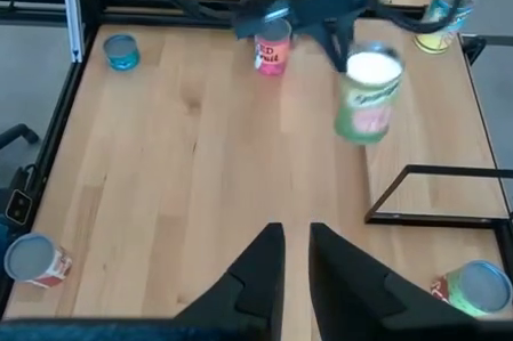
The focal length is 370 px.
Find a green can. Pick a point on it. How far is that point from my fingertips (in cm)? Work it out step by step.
Where the fingertips would meet: at (291, 236), depth ≈ 10.9 cm
Green can: at (374, 73), depth ≈ 40.0 cm
Forward = object depth - fingertip depth = 40.0 - 10.9 = 29.1 cm
Right of the fingertips ≈ 11.8 cm
Down from the fingertips ≈ -12.7 cm
Straight-line distance = √(forward² + right² + down²) = √(29.1² + 11.8² + (-12.7)²) = 33.9 cm
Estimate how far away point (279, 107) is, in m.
0.68
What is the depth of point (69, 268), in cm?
53.6
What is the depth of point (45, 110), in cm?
168.1
